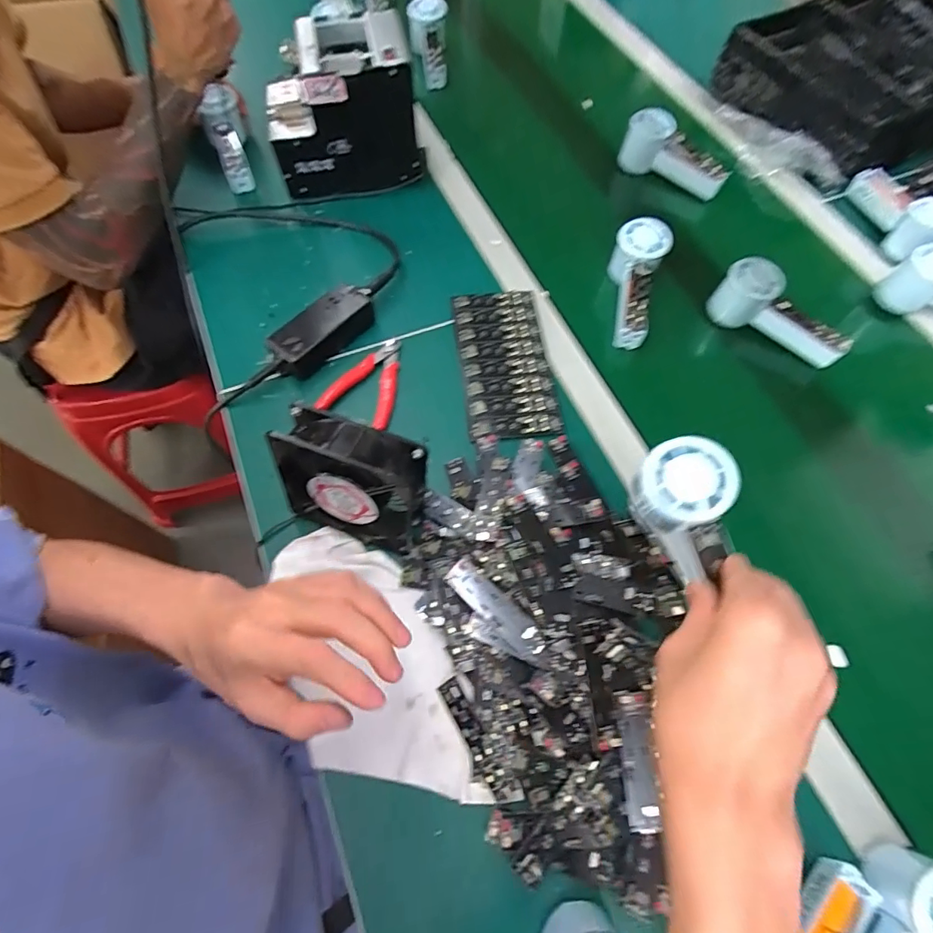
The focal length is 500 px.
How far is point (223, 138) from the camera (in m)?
0.646
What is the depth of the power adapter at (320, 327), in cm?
54.5
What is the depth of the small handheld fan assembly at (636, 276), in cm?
58.9
